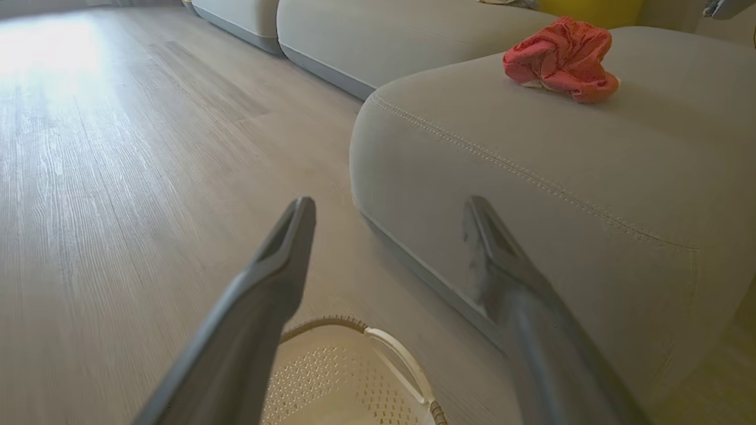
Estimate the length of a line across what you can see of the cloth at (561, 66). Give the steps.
Real size ≈ 11.2 cm
Edge pixels: (554, 91), (576, 20)
Size in the image = √((576 - 554)² + (91 - 20)²) = 74 px
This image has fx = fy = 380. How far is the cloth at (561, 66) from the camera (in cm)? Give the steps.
Depth = focal length × real size / size in the image = 380 × 11.2 / 74 = 57.5 cm
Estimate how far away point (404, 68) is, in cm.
112.7
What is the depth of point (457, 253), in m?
0.540
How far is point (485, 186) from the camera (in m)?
0.478
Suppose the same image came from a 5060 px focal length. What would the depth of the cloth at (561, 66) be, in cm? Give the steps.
Depth = focal length × real size / size in the image = 5060 × 11.2 / 74 = 765.8 cm
